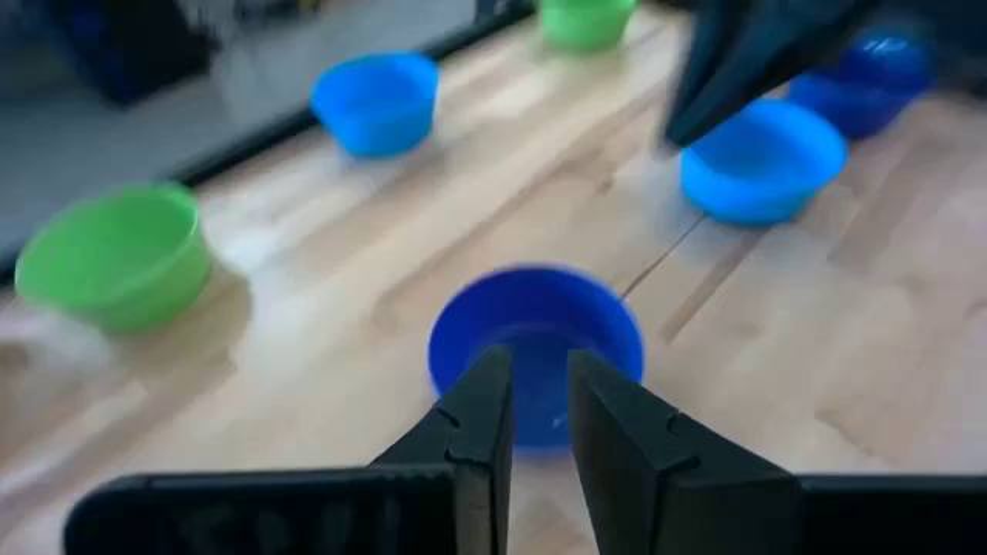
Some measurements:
Prompt: How much do the fingers need to go left or right to get in line with the small bright green plastic bowl located at x=114, y=264, in millimeters? No need to be exact. Just the number. Count left as positive.
Response: +314

Prompt: Would the small bright green plastic bowl located at x=114, y=264 remain out ahead of the end effector after it moves 100 millimetres forward?
Response: yes

